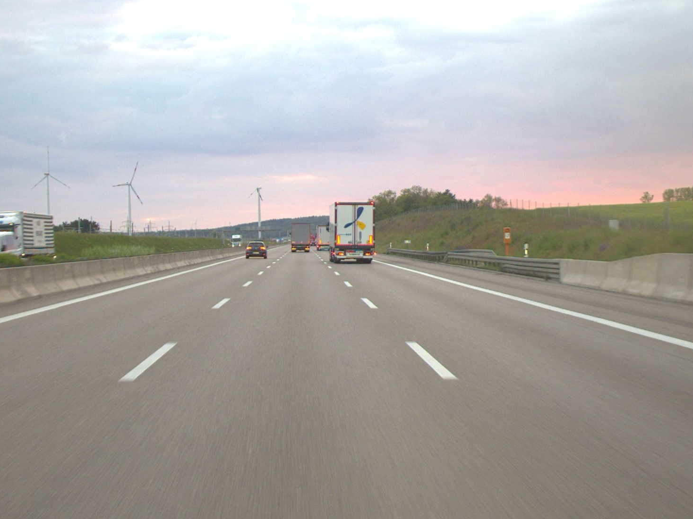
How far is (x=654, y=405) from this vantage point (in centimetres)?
1449

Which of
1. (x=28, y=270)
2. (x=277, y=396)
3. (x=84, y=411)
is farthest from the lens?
(x=28, y=270)

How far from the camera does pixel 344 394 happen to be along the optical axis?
1551 centimetres

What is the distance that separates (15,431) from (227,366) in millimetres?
6287

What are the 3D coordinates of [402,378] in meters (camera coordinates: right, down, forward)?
(0.59, 1.24, 17.04)

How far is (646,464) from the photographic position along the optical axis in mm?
10831

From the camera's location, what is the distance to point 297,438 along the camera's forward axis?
11.9 metres

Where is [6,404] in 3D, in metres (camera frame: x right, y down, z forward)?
(-2.99, 1.27, 14.16)

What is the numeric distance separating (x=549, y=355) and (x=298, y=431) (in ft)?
28.5

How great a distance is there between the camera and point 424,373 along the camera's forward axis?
17.8 meters

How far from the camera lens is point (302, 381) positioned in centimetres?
1667

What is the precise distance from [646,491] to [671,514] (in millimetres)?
824

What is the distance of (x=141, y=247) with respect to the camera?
229ft

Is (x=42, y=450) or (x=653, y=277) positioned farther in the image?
(x=653, y=277)

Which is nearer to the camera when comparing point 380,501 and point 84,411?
point 380,501

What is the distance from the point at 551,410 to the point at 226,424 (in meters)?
3.03

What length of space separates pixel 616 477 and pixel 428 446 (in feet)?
5.96

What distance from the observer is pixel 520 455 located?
36.5 feet

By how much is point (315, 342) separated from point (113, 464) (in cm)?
1255

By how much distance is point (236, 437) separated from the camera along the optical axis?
39.8 feet

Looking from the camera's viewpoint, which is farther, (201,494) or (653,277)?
(653,277)

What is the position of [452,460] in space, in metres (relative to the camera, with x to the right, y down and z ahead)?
(0.71, 1.33, 10.78)

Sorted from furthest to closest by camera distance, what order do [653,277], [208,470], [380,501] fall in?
[653,277]
[208,470]
[380,501]
